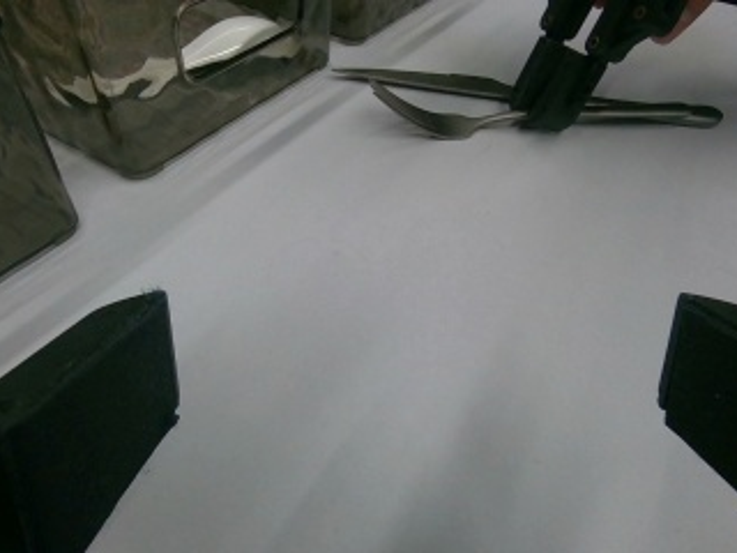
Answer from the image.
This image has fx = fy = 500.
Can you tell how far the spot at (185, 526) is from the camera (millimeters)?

Around 129 mm.

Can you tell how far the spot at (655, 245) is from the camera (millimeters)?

Around 216 mm.

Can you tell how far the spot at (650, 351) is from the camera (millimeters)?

Around 178 mm.

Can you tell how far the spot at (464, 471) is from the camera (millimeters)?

Around 144 mm.

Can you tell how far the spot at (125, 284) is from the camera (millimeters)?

Around 180 mm.

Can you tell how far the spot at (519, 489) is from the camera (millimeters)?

Around 142 mm.

